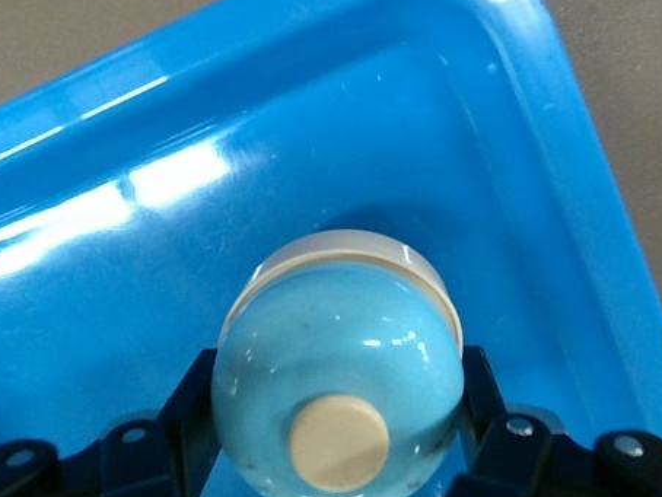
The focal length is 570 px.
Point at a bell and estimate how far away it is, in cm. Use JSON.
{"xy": [341, 376], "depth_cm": 11.6}
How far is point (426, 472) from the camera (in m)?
0.124
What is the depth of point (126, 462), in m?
0.103
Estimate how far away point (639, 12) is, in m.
0.155
